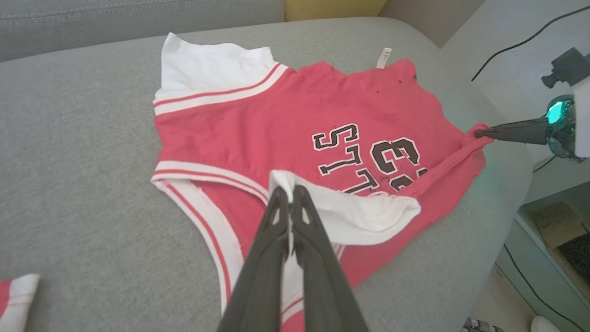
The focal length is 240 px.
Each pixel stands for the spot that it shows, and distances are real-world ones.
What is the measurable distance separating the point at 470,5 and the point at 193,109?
2.821 feet

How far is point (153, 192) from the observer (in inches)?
7.59

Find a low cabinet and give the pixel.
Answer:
(563, 240)

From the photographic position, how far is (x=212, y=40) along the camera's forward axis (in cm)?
32.3

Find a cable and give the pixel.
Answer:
[541, 30]

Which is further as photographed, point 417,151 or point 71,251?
point 417,151

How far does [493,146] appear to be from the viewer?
1.496 ft

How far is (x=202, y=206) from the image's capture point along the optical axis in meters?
0.196

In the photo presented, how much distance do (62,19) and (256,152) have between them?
13.52 inches

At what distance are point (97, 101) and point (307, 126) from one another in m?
0.208

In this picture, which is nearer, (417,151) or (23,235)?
(23,235)

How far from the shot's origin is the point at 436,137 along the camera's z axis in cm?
35.8

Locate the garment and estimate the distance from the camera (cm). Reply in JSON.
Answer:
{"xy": [251, 126], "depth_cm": 24.9}

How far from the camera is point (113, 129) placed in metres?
0.209

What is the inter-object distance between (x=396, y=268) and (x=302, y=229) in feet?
0.693

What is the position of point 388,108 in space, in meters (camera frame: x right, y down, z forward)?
(0.130, -0.081, 0.344)

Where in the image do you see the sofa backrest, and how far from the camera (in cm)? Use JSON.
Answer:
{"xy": [121, 12], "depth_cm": 35.1}

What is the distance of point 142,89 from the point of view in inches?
9.47

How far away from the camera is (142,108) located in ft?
0.751

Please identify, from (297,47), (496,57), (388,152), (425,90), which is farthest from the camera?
(496,57)

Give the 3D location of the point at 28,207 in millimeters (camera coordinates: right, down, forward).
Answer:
(-190, 30, 159)
